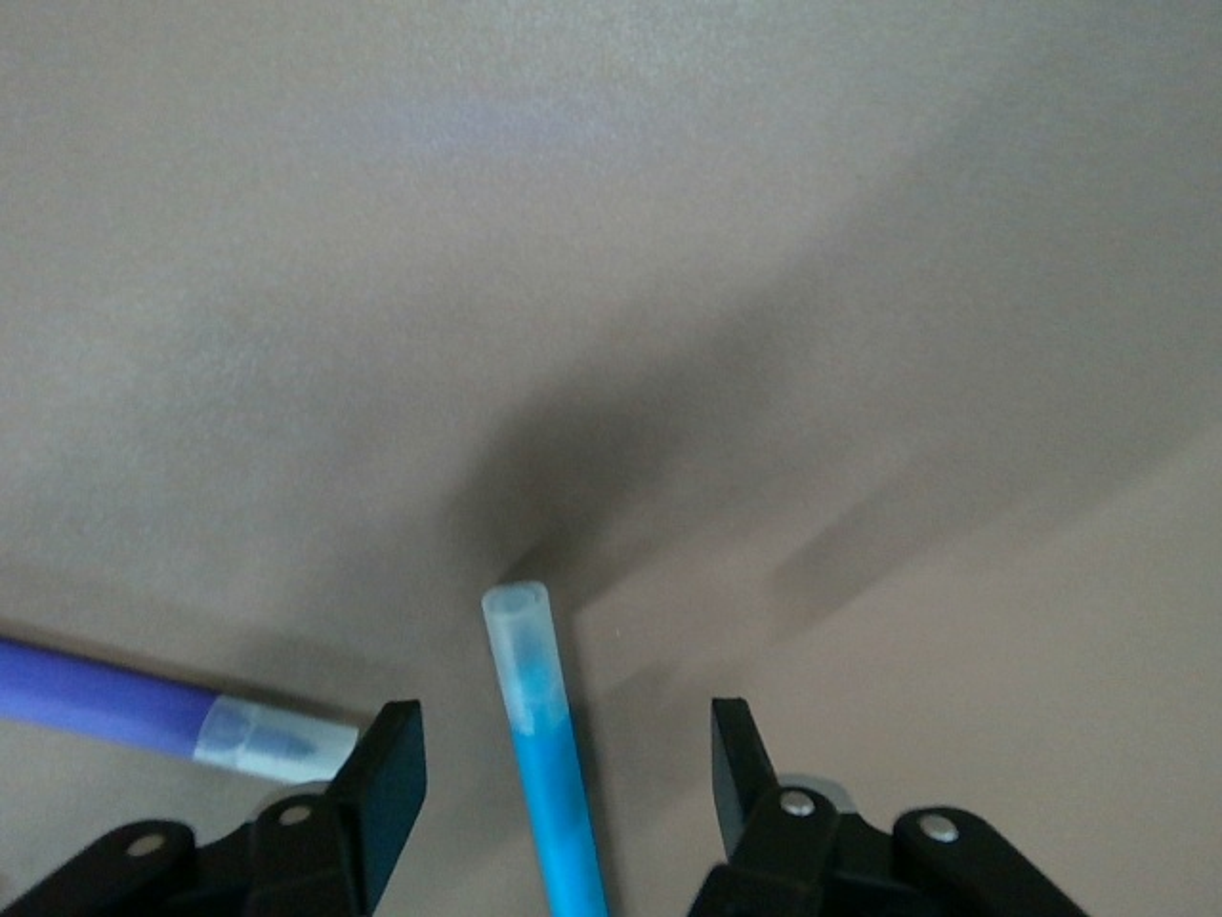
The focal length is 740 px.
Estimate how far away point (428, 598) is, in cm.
17.7
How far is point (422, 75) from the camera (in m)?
0.135
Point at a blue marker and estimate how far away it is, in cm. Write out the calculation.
Pixel: (516, 610)
Edge pixels: (518, 758), (574, 747)
Span in pixels = √((574 - 518)² + (758 - 747)²) = 57 px
True span ≈ 1.4 cm
Distance = focal length · true span / span in pixels = 740 · 1.4 / 57 = 18.2 cm
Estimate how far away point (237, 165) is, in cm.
13.9
